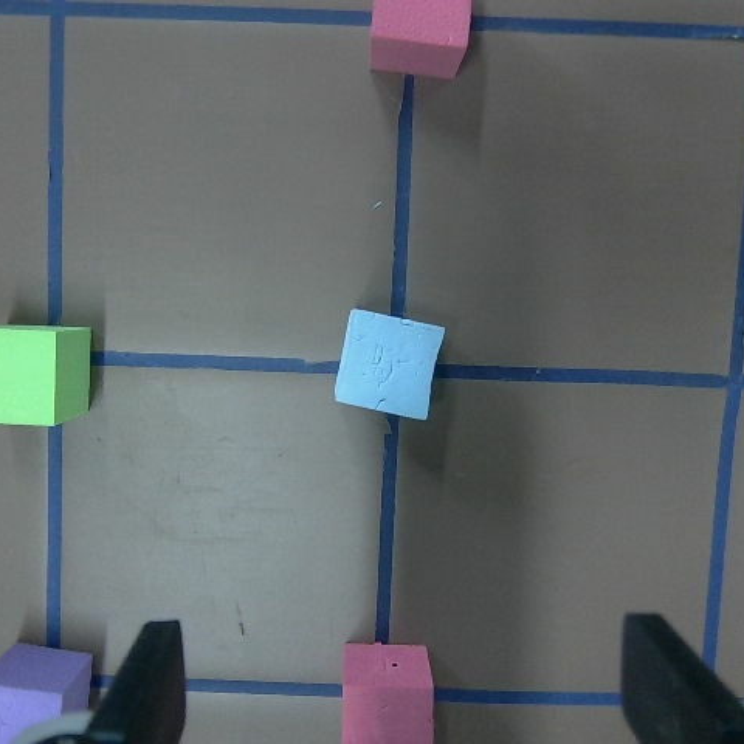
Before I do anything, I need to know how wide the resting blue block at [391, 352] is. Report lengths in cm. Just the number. 6.0
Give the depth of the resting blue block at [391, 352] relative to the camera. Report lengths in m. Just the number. 0.455
